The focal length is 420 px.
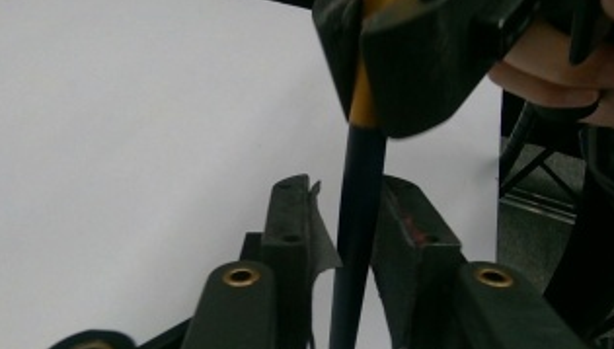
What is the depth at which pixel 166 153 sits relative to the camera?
292 mm

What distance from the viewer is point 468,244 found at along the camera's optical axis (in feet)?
0.86

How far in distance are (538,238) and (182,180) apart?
1181 mm

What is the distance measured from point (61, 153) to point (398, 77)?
0.906ft

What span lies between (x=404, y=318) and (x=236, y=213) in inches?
7.54

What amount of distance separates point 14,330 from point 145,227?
8.0 centimetres

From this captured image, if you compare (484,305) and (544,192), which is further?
(544,192)

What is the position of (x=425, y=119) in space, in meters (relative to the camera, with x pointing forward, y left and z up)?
(0.078, -0.022, 0.010)

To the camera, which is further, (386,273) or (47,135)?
(47,135)

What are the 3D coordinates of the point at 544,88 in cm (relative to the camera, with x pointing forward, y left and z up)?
(17.3, -9.6, 3.5)

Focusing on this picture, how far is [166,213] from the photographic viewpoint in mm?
254

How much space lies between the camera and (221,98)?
0.35m

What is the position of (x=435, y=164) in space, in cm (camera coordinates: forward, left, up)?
(31.6, -9.5, 0.7)

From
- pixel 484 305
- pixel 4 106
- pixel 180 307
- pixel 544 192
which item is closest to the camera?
pixel 484 305

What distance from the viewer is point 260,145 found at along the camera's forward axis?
0.31 meters

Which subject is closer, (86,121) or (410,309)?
(410,309)

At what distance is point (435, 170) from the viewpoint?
311 mm

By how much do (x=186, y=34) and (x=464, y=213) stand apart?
1.002 ft

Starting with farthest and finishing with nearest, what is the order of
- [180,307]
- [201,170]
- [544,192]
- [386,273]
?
[544,192], [201,170], [180,307], [386,273]

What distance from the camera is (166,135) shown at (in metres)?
0.31

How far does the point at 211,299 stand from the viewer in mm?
63

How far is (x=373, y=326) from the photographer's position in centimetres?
21.7

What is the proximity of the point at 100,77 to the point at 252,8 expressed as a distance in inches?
7.61
